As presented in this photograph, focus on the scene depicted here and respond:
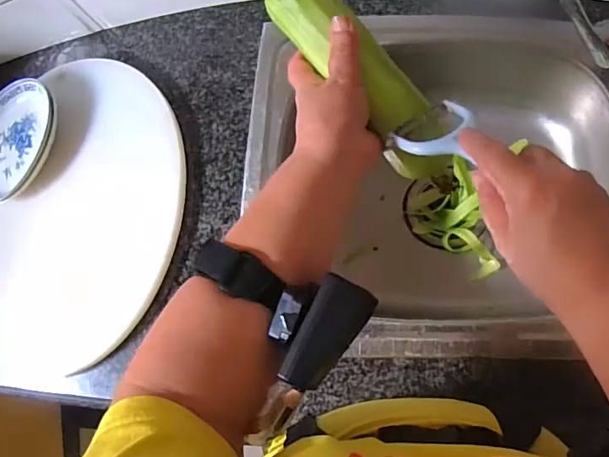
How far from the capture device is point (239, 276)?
310mm

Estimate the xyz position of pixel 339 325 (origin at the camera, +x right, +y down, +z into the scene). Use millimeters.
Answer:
(20, 57, 300)

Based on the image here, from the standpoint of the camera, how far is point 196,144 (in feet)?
1.97

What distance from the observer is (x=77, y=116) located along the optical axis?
633mm

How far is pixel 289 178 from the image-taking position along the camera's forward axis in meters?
0.33

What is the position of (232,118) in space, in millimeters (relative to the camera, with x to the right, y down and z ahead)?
(-87, -130, 597)

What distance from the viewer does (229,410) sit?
286 mm

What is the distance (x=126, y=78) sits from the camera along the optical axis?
0.64m

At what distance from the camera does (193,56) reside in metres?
0.63

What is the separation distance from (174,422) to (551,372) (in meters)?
0.37

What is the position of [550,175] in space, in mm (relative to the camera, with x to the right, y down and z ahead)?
(137, -34, 270)

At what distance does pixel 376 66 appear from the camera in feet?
1.24

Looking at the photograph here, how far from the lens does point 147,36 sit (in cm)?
66.3
